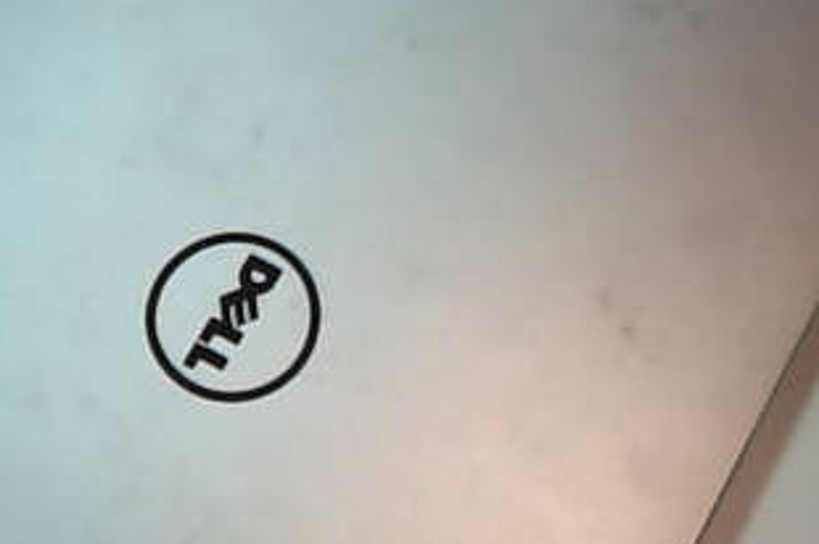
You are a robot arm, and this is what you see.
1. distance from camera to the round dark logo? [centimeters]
27.4
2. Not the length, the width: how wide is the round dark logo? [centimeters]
3.9
